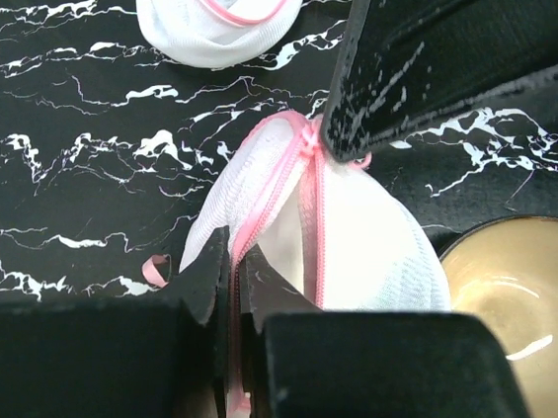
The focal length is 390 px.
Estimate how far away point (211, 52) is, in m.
0.312
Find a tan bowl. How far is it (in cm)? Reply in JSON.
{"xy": [502, 266], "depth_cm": 24.4}
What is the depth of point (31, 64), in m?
0.402
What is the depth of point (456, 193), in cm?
28.9
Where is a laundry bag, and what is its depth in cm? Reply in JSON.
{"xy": [214, 9], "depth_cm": 28.4}
